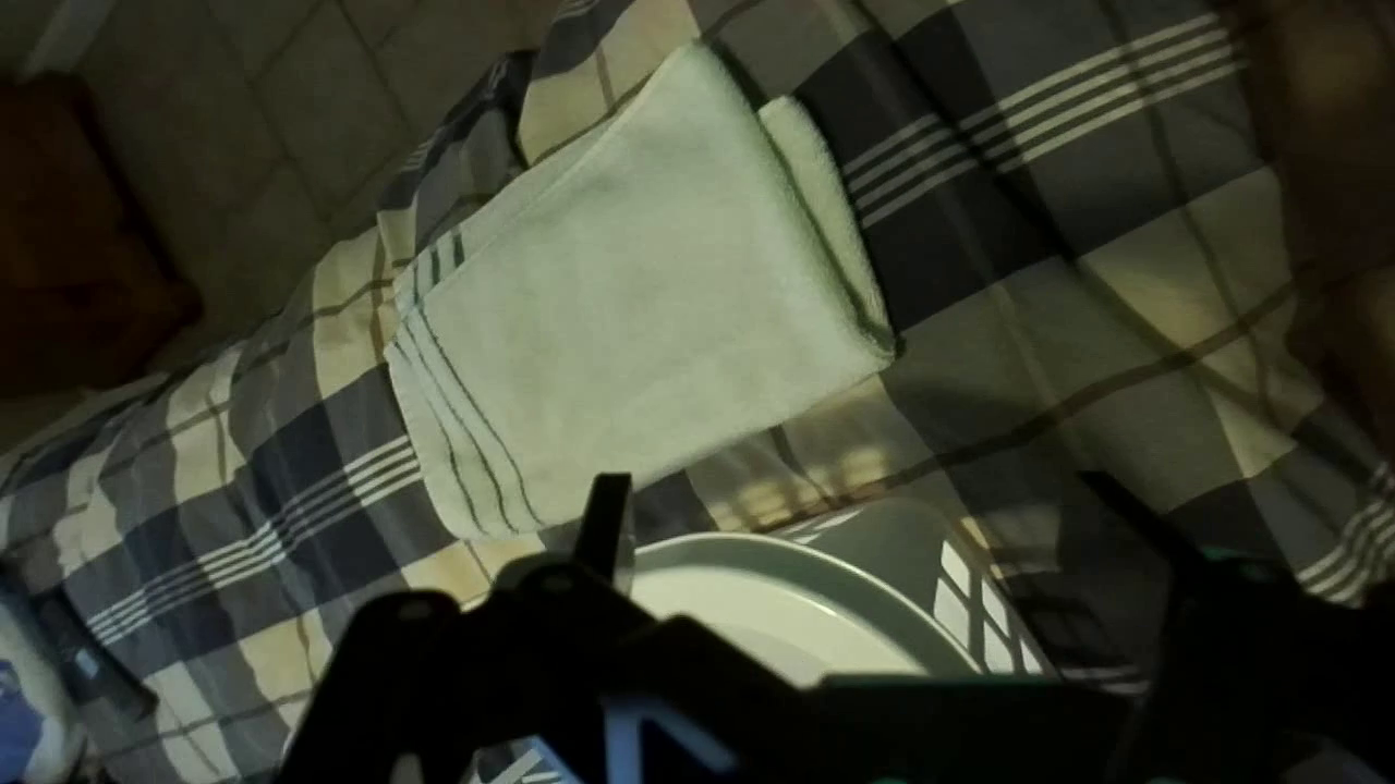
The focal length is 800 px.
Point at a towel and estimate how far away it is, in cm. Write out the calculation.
Position in the image: (641, 311)
Edges: (550, 156), (693, 461)
Apparent span = sqrt((693 - 550)**2 + (461 - 156)**2) = 337 px
Physical span ~ 22.9 cm
Distance from the camera = focal length * physical span / apparent span = 800 * 22.9 / 337 = 54.4 cm
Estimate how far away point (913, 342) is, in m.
0.449
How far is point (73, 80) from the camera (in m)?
2.001
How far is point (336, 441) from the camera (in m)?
0.690
